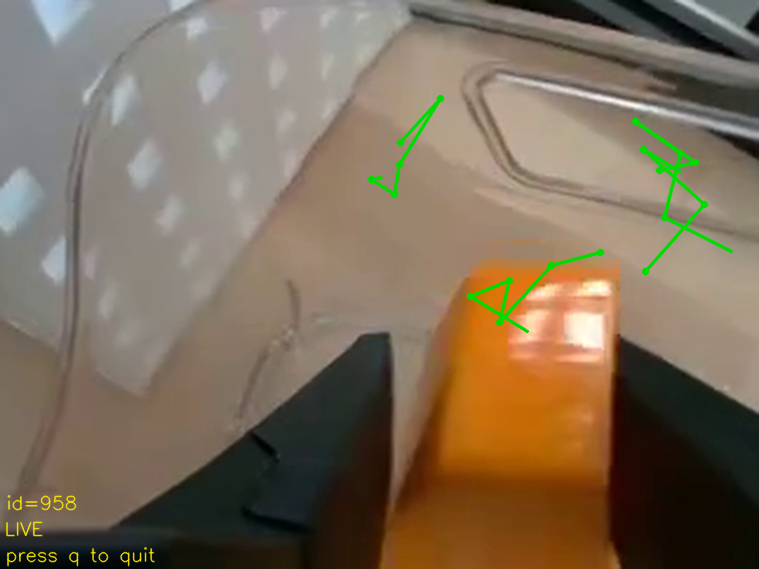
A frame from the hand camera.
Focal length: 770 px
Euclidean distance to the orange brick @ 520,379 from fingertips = 2.0 cm
